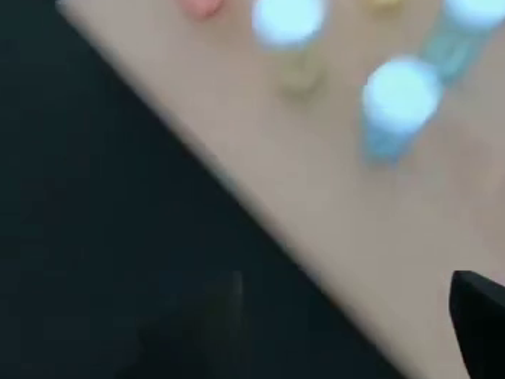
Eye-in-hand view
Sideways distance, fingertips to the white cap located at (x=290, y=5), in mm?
Left by 14 mm.
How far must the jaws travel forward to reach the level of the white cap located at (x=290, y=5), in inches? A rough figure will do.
About 4 in.
